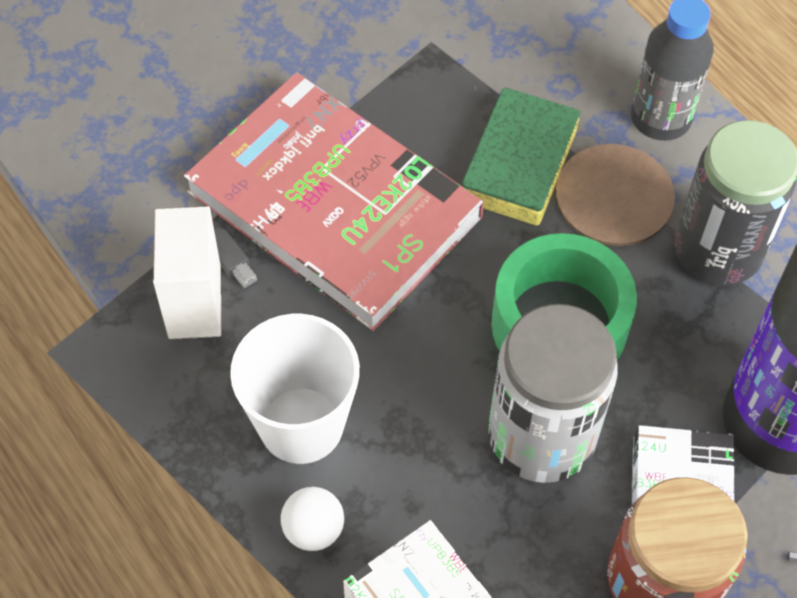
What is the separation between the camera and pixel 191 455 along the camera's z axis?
106.7cm

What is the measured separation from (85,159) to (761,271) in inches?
21.11

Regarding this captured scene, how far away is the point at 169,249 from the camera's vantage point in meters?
1.051

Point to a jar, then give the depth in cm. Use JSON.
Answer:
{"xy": [735, 202], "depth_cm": 104.4}

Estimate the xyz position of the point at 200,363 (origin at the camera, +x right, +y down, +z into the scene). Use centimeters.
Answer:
(-14.6, 4.7, 110.3)

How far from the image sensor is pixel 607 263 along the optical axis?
109.2 centimetres

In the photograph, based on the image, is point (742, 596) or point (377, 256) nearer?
point (742, 596)

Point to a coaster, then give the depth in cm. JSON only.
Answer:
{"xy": [615, 195], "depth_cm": 117.4}

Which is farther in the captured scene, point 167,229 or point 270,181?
point 270,181

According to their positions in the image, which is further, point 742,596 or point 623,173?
point 623,173

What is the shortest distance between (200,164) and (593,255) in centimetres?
31.1

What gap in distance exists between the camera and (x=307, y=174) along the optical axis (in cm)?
115.7

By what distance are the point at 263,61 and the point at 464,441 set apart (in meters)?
0.377

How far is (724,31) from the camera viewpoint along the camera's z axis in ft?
7.850

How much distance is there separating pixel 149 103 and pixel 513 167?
0.303 m

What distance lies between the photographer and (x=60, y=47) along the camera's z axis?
4.085 ft

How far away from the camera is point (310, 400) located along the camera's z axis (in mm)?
1085

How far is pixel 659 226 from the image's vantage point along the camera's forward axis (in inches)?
45.66

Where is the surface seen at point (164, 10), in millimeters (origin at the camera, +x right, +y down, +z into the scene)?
(-197, -243, 1265)
